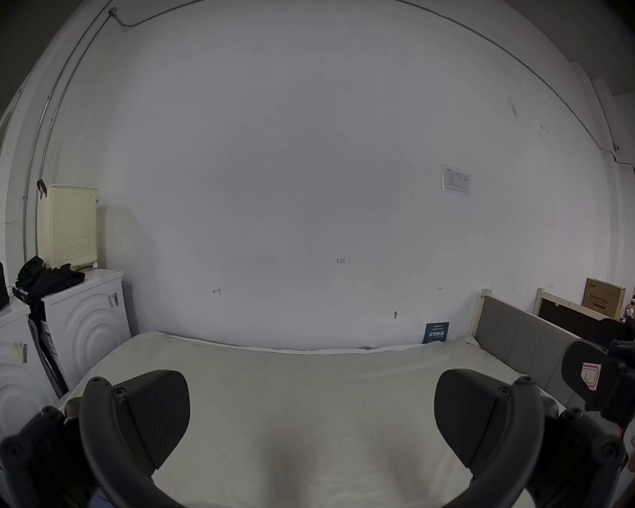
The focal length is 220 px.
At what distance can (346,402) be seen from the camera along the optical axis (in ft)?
2.168

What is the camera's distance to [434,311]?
3.684 ft

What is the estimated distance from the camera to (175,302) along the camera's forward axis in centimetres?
109.4

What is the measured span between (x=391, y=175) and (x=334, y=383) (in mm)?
1004

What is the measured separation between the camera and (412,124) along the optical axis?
997 millimetres

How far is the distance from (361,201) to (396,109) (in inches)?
22.93

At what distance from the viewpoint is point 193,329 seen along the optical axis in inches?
43.82

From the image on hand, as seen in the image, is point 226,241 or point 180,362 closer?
point 180,362

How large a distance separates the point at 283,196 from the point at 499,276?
1.434 metres

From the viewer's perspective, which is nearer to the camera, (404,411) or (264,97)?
(404,411)

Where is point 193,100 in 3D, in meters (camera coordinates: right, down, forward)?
(-0.724, -0.928, 0.953)

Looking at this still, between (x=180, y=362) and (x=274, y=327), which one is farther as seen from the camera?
(x=274, y=327)

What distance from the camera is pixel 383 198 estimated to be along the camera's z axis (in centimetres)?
104.3

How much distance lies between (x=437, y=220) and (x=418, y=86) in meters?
0.825

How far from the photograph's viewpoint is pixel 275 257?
3.525 feet

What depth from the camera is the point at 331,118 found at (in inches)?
39.20

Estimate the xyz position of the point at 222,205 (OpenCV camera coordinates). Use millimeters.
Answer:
(-487, -255, 1040)

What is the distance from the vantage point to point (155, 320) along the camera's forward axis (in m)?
1.106

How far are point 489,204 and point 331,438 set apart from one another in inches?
56.94

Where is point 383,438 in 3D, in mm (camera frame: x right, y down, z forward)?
(205, 557, 485)

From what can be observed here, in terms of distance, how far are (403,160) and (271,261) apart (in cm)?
86.1
